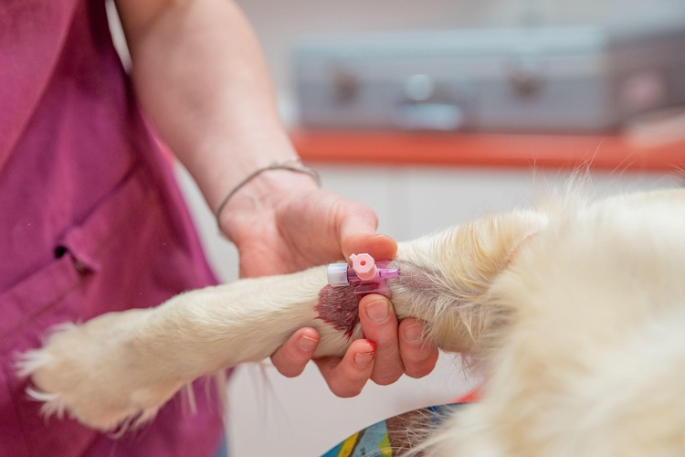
Range to the beaded bracelet?
30.8 in.

